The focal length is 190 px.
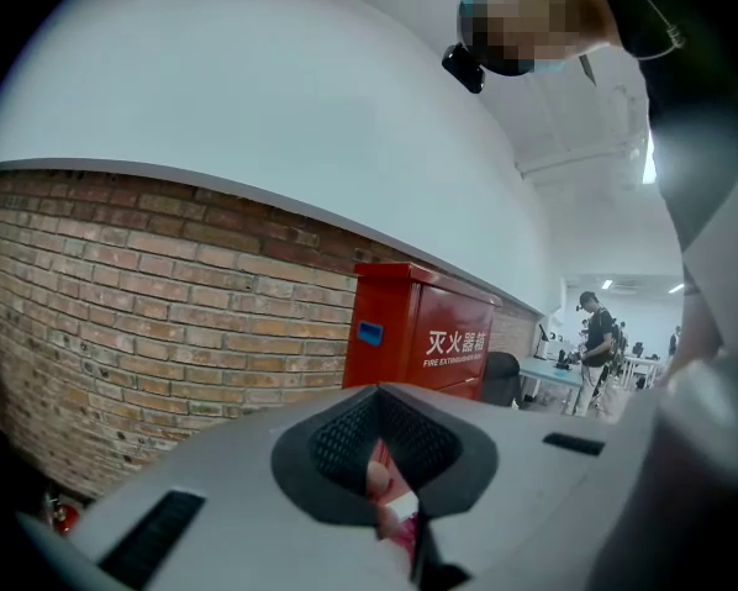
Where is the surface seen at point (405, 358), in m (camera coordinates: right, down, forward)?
(0.058, 0.101, 0.285)

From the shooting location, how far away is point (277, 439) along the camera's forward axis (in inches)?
2.19

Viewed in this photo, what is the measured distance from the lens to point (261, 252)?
50.5 cm

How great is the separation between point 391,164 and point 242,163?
0.46 m

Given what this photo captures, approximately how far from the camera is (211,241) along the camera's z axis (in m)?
0.43

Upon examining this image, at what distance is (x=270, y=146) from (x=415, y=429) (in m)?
0.59

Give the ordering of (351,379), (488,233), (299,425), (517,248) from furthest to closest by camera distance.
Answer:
(517,248)
(488,233)
(351,379)
(299,425)

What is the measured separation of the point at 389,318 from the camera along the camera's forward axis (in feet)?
1.01

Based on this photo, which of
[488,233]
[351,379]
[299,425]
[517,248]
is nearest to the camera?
[299,425]

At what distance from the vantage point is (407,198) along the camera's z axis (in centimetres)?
60.0

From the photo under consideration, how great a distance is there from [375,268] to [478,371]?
1.252 ft

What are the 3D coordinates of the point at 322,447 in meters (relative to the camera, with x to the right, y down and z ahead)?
(-0.020, 0.064, 0.064)

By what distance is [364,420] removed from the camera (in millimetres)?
92

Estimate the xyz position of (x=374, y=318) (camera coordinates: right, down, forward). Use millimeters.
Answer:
(10, 44, 342)

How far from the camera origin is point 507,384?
1.03 meters

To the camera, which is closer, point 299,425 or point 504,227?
point 299,425

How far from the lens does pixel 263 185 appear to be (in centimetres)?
37.0

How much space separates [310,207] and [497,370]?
4.398 feet

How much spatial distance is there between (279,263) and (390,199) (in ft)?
1.34

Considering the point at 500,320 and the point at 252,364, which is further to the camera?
the point at 500,320

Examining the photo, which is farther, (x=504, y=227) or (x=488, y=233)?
(x=504, y=227)

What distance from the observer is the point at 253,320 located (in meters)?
0.51

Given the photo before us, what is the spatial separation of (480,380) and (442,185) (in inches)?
30.08
